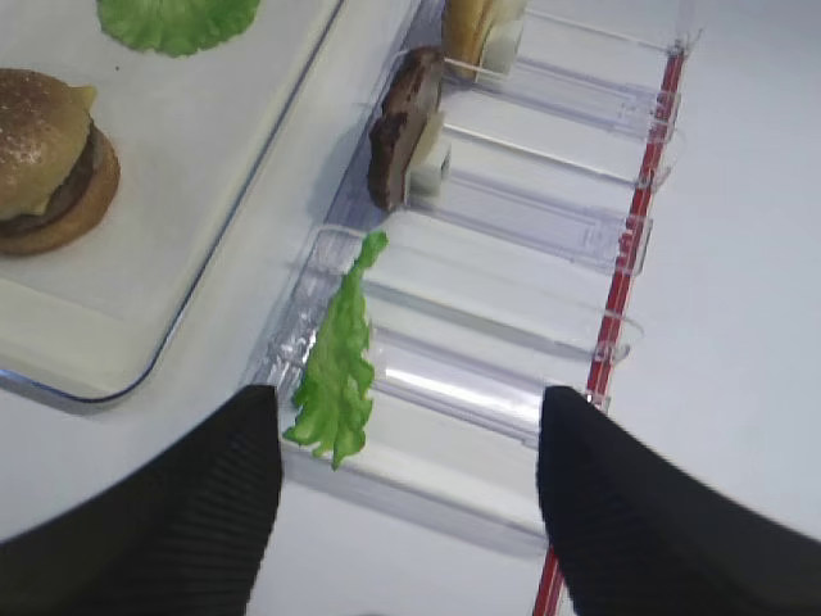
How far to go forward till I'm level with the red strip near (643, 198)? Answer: Roughly 0.281 metres.
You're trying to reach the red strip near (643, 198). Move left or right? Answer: Right.
